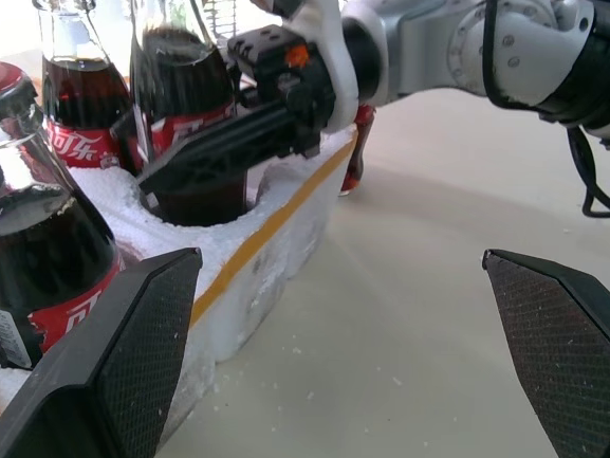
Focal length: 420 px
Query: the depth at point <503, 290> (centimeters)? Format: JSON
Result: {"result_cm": 9.5}
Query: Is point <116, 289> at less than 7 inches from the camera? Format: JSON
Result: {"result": true}
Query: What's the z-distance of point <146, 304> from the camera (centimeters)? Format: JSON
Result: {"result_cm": 7.1}
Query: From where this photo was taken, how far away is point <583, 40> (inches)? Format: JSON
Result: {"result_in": 8.2}
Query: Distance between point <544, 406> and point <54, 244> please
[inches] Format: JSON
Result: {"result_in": 5.8}
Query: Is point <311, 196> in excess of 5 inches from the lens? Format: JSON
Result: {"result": true}
